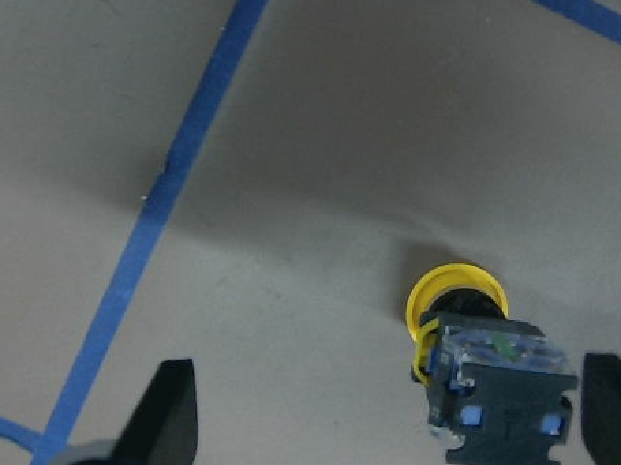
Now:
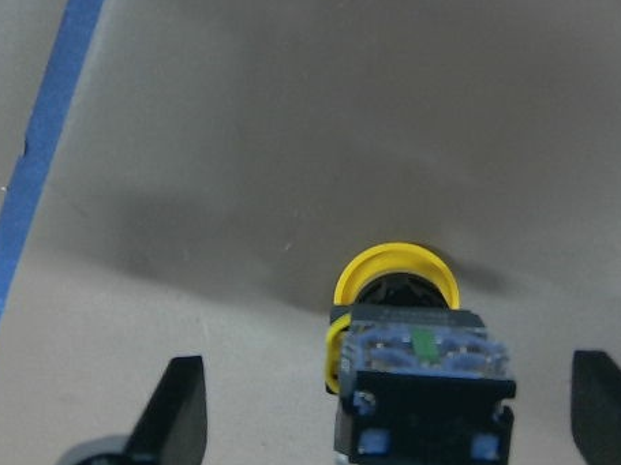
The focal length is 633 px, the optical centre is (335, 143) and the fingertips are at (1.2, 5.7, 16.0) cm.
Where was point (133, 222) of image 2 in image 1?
[248, 230]
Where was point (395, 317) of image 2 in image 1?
[476, 324]
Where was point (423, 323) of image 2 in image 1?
[498, 330]
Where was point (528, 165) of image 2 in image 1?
[569, 207]
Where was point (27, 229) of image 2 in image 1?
[160, 232]
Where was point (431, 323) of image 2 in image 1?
[504, 331]
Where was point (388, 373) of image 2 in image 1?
[486, 366]
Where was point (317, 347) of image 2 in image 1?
[387, 343]
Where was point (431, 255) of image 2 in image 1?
[488, 275]
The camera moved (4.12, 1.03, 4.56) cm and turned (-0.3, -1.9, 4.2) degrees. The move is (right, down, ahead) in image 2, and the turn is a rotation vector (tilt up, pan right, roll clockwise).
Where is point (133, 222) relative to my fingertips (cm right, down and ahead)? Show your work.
Match in image 1: (248, 230)
Lens distortion: small
Corrected for the turn = (248, 230) rotated by (0.3, 1.9, -4.2) degrees = (276, 232)
Parallax in x = 276 - 133 = 143 px
Pixels from centre = 276 - 335 = -59 px
Depth = (focal length * move right - pixels from centre * move ahead) / parallax = (633 * 4.12 - (-59) * 4.56) / 143 = (2607.96 - (-269.04)) / 143 = 2877 / 143 = 20.1 cm
Right of the camera = (x - centre x) * depth / focal length = (133 - 335) * 20.1 / 633 = -6.4 cm
Down from the camera = (y - centre y) * depth / focal length = (222 - 143) * 20.1 / 633 = 2.5 cm
From the fingertips = (right, down, depth) - fingertips = (-6.4, 2.5, 20.1) - (1.2, 5.7, 16.0) = (-7.6, -3.2, 4.1) cm
If I closed now, would that point be between the fingertips? no
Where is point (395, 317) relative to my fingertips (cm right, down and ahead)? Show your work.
Match in image 1: (476, 324)
Lens distortion: small
Corrected for the turn = (476, 324) rotated by (0.3, 1.9, -4.2) degrees = (511, 310)
Parallax in x = 511 - 395 = 116 px
Pixels from centre = 511 - 335 = 176 px
Depth = (focal length * move right - pixels from centre * move ahead) / parallax = (633 * 4.12 - 176 * 4.56) / 116 = (2607.96 - 802.56) / 116 = 1805.4 / 116 = 15.6 cm
Right of the camera = (x - centre x) * depth / focal length = (395 - 335) * 15.6 / 633 = 1.5 cm
Down from the camera = (y - centre y) * depth / focal length = (317 - 143) * 15.6 / 633 = 4.3 cm
From the fingertips = (right, down, depth) - fingertips = (1.5, 4.3, 15.6) - (1.2, 5.7, 16.0) = (0.3, -1.4, -0.4) cm
If I closed now, would that point be between the fingertips? maybe
